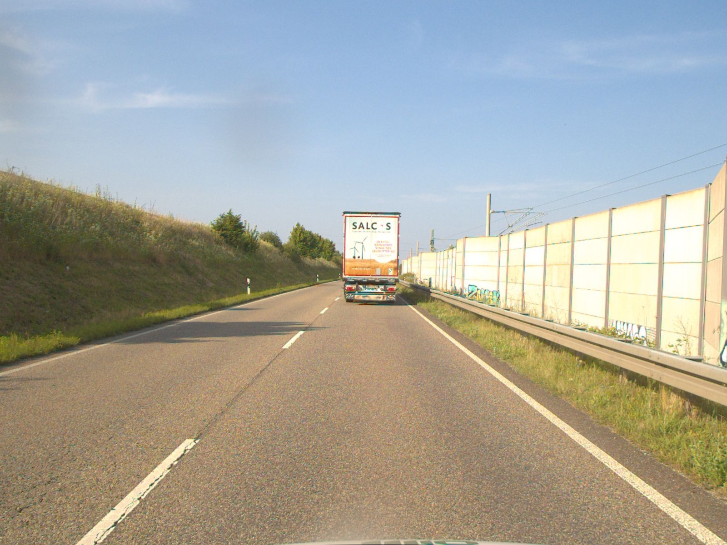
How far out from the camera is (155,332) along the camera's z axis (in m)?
17.9

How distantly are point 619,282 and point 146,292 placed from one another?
19.1 m

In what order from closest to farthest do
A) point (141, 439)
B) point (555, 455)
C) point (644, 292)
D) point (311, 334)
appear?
point (555, 455)
point (141, 439)
point (311, 334)
point (644, 292)

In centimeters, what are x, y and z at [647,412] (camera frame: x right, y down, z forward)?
(291, 137, 746)

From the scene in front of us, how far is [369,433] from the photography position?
6965mm

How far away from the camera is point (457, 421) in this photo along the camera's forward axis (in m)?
7.55

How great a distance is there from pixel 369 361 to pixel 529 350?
2.97 metres

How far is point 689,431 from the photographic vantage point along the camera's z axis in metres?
6.97

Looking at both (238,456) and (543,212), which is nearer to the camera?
(238,456)

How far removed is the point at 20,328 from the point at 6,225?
6830 mm

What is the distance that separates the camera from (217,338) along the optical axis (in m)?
16.7

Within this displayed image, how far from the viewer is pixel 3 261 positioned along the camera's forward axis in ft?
73.3

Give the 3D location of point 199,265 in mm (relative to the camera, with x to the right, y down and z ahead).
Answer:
(-10778, -406, 48539)

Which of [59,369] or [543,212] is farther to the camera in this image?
[543,212]

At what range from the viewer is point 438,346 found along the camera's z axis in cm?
1508

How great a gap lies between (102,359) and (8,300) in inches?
326

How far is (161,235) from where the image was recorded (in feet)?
140

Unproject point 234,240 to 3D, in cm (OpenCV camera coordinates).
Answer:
(-1239, -294, 7086)

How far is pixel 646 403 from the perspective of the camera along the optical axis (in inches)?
308

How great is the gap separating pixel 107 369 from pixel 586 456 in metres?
7.89

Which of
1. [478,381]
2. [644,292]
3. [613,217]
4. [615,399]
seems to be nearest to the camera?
[615,399]

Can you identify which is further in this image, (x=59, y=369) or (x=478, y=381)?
(x=59, y=369)

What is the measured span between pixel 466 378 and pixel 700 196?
13.3 m
